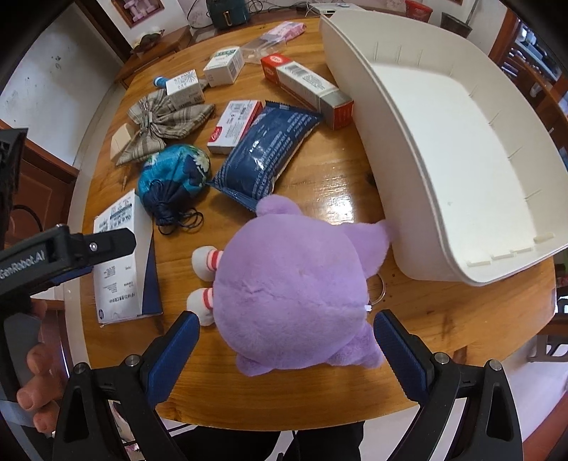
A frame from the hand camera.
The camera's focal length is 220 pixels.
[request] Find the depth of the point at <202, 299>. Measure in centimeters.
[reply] Depth: 14.5 cm.
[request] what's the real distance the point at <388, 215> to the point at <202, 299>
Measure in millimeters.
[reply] Somewhere around 146 mm.
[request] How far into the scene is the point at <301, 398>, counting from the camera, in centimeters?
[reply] The camera is 14.9 cm from the point at <301, 398>.
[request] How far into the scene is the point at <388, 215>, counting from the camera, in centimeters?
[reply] 14.4 cm from the camera.
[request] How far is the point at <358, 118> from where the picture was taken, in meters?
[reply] Maybe 0.159 m.
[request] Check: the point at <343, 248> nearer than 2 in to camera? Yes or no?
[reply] No.
